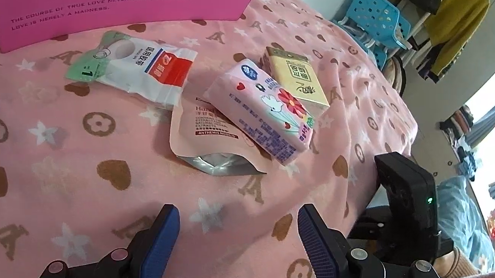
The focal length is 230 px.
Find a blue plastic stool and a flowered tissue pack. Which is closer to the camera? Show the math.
Blue plastic stool: at (378, 18), depth: about 67.2 cm
Flowered tissue pack: at (268, 112), depth: about 14.1 cm
Compare the depths: 14.1 < 67.2
Answer: flowered tissue pack
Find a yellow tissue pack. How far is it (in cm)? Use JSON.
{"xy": [299, 78], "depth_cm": 20.5}
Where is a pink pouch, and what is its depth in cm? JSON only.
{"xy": [207, 131], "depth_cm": 14.1}
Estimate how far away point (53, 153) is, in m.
0.11
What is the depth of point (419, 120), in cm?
126.5
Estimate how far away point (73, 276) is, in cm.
6.1
